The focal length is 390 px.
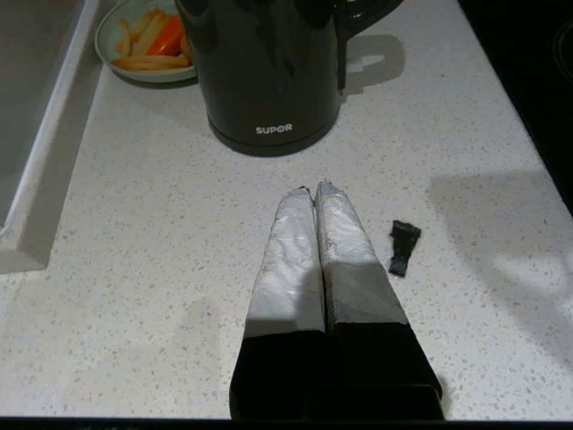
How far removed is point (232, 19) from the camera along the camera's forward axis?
271mm

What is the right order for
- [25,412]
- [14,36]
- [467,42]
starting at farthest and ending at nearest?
1. [467,42]
2. [14,36]
3. [25,412]

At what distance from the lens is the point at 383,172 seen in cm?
36.6

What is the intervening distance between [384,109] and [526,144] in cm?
13.8

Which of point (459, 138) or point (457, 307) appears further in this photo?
point (459, 138)

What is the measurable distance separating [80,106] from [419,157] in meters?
0.364

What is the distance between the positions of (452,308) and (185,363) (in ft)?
0.673

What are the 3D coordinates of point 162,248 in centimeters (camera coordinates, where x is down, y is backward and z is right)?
(2.9, -33.9, -10.9)

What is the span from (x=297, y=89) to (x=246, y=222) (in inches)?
4.82

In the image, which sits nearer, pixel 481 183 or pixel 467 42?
pixel 481 183

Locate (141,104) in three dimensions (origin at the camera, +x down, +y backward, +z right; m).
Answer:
(-0.127, -0.441, -0.166)

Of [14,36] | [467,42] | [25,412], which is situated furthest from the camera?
[467,42]

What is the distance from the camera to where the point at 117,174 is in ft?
1.270

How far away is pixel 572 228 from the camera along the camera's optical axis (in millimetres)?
322

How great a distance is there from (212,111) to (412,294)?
242mm

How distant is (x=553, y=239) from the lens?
0.318 m

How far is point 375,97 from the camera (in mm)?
419

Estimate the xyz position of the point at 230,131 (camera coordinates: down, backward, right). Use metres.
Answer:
(-0.079, -0.369, -0.053)

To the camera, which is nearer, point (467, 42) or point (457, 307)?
point (457, 307)

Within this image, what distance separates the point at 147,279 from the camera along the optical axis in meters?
0.324

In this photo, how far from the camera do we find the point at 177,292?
316 millimetres

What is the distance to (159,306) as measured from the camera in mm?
311

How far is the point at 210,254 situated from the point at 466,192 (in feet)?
0.762
